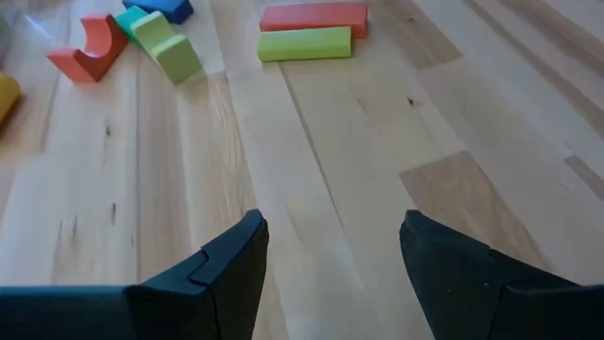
[request] If you trim the photo inward from its right edge, which gets cut off first, the lime-green block at (317, 42) or the blue block at (175, 15)?
[reply] the lime-green block
[request] If the photo were rotated 180 degrees, would the lime-green block at (317, 42) be to the left or right of the blue block at (175, 15)?
[reply] left
